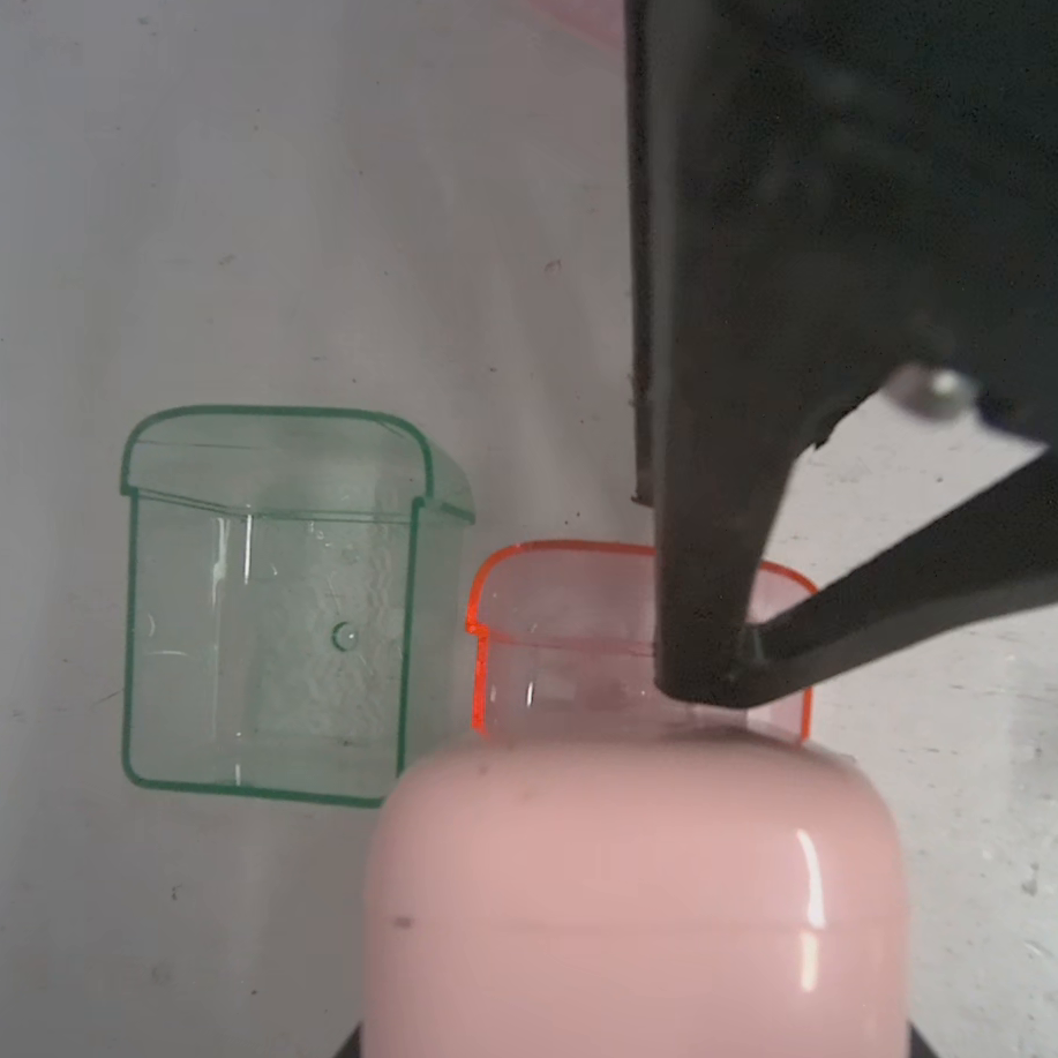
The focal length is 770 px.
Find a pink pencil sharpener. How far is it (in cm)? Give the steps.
Pixel: (632, 987)
Opposite edges: (364, 986), (907, 986)
Span in the image = 907 − 364 = 543 px
Real span ≈ 5.2 cm
Depth = focal length × real span / span in the image = 770 × 5.2 / 543 = 7.4 cm
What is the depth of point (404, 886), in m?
0.07
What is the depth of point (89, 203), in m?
0.18
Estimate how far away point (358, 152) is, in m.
0.17
